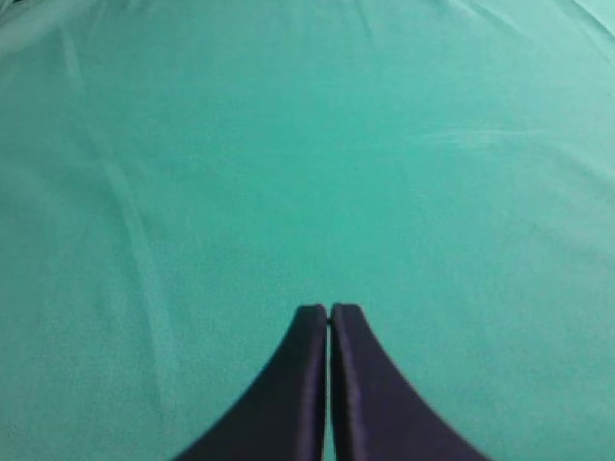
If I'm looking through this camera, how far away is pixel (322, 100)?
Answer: Pixel (322, 100) lies at roughly 42.3cm from the camera.
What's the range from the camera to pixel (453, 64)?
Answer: The range from the camera to pixel (453, 64) is 45.2cm.
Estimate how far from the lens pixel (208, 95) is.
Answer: The distance between the lens and pixel (208, 95) is 43.5cm.
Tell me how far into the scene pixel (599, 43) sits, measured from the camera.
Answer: Judging by eye, pixel (599, 43) is 47.1cm from the camera.
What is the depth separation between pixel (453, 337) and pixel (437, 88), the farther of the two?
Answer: The extra depth of pixel (437, 88) over pixel (453, 337) is 15.6cm.
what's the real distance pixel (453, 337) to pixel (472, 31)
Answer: The distance of pixel (453, 337) from pixel (472, 31) is about 32.6cm.
